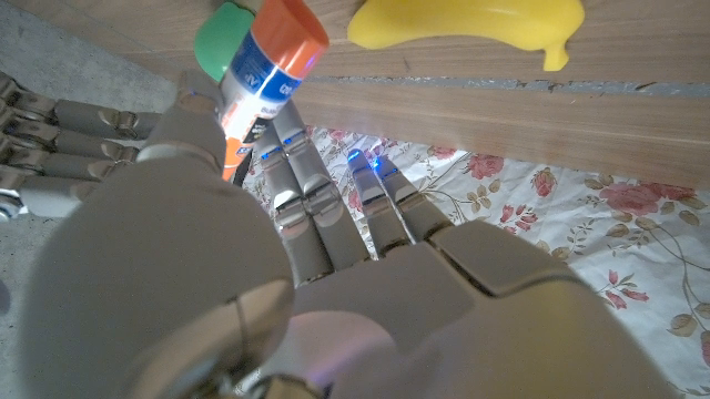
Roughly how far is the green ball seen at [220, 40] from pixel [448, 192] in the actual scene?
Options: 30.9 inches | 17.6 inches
17.6 inches
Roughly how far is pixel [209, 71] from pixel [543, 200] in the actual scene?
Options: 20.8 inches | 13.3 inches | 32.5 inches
20.8 inches
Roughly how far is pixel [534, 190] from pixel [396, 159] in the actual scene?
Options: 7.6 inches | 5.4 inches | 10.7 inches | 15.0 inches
10.7 inches
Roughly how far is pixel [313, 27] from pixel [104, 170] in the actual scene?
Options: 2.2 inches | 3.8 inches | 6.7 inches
6.7 inches
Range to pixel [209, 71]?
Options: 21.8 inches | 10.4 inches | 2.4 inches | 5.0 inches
10.4 inches
